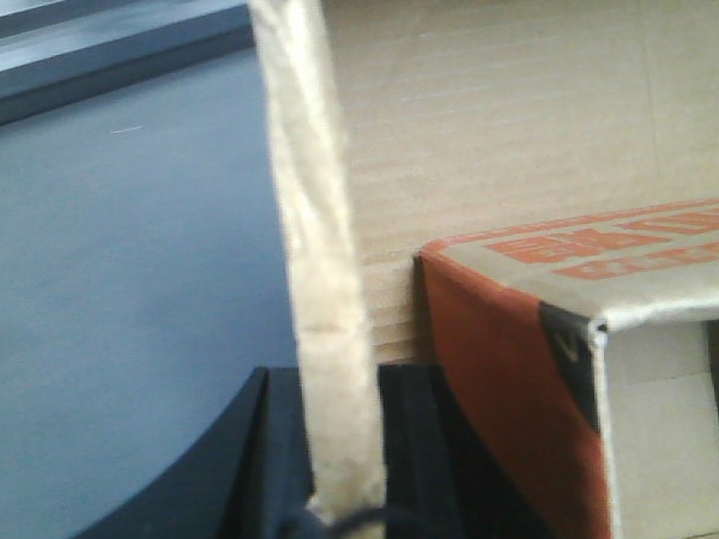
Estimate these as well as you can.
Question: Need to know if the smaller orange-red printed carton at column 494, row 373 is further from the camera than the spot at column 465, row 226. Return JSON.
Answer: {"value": false}

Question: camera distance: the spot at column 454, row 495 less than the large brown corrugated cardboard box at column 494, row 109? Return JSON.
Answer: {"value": true}

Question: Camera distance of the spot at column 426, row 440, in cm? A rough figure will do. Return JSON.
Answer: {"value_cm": 9}

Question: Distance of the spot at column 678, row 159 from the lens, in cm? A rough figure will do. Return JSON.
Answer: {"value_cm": 27}

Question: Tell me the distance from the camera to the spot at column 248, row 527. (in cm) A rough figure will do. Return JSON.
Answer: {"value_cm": 8}

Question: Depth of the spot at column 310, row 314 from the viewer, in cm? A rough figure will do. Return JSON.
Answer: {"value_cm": 8}

